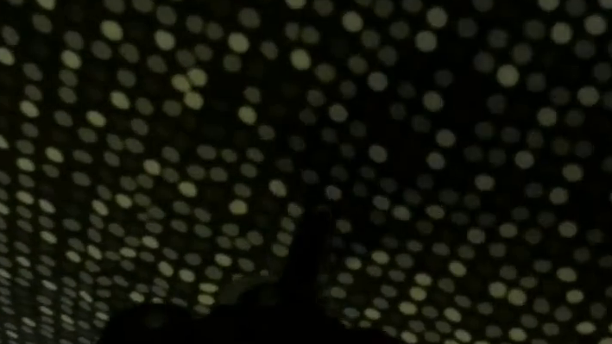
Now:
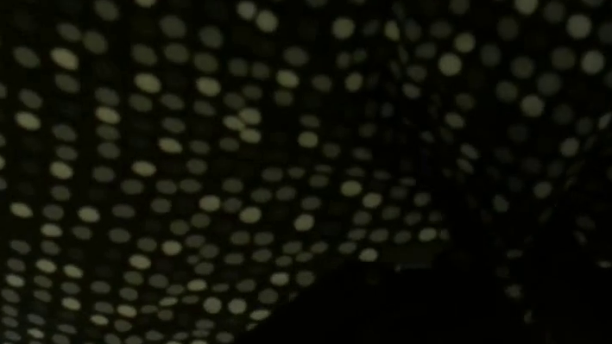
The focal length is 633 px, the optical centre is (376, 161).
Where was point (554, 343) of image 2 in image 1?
on the gripper
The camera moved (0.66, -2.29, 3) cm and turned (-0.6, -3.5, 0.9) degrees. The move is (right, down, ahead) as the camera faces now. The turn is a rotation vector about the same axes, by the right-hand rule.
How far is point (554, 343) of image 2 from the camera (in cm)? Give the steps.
Match in image 1: it moves with the camera, so can't triangulate
Estimated depth ≈ 11.6 cm
